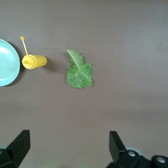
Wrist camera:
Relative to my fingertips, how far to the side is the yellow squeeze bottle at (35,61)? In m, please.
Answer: From here, 0.132 metres left.
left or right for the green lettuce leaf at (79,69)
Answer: right
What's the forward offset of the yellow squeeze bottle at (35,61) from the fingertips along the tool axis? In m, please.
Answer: Something like 0.295 metres.
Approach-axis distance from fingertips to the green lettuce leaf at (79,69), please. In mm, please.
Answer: 403 millimetres or so.
